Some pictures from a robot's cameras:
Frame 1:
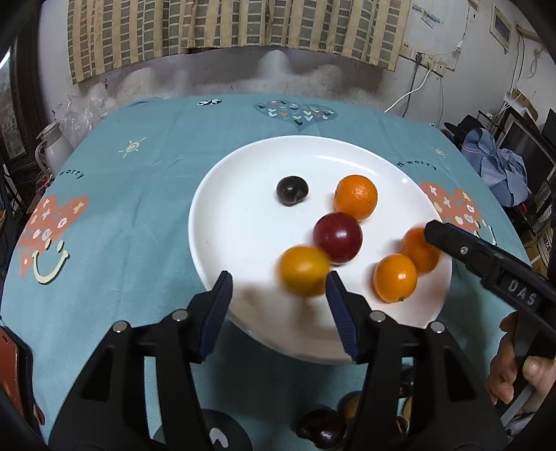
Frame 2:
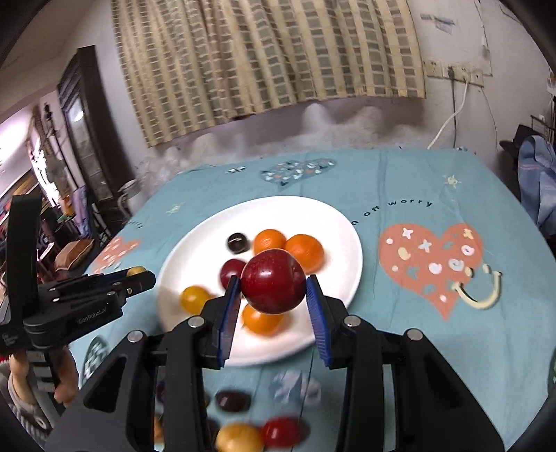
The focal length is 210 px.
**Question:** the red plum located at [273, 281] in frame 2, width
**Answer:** Approximately 3.6 centimeters.

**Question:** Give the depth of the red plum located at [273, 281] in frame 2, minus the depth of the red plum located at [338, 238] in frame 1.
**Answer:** -4.9 centimeters.

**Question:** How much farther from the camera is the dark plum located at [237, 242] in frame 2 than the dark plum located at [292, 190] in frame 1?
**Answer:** 8.2 centimeters.

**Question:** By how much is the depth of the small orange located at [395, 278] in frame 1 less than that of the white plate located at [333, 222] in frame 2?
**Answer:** 12.9 centimeters.

